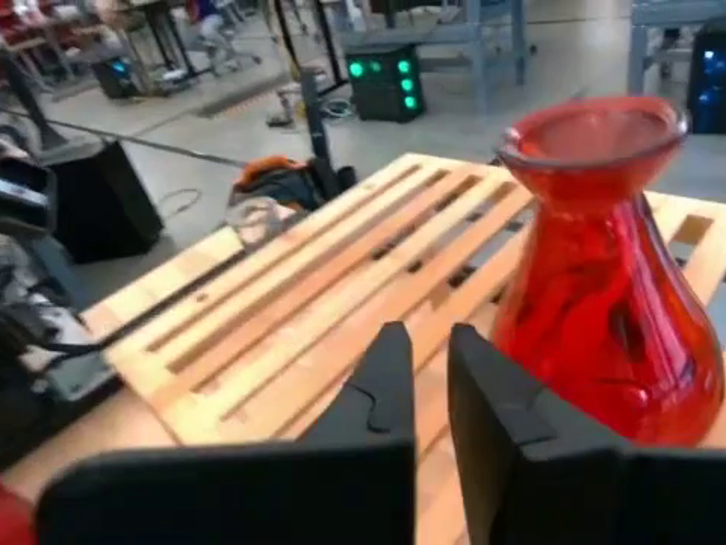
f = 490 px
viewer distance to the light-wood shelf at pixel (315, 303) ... 0.26 m
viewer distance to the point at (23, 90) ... 5.06 m
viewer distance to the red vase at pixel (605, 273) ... 0.13 m
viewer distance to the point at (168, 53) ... 5.50 m
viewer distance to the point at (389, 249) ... 0.29 m
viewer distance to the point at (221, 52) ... 5.48 m
